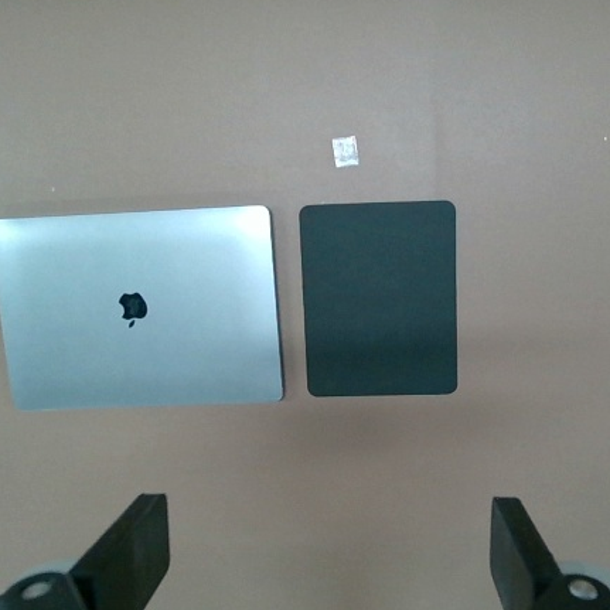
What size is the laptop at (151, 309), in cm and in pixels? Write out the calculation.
Real size ≈ 30.5 cm
Edge pixels: (0, 317), (276, 303)
Apparent size = sqrt((276 - 0)^2 + (317 - 303)^2) = 276 px
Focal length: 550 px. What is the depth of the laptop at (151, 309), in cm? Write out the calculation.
Depth = focal length * real size / apparent size = 550 * 30.5 / 276 = 60.8 cm
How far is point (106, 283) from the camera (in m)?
0.583
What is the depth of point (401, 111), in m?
0.552
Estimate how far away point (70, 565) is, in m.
0.646
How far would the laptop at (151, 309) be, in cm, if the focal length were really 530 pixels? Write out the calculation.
Depth = focal length * real size / apparent size = 530 * 30.5 / 276 = 58.6 cm
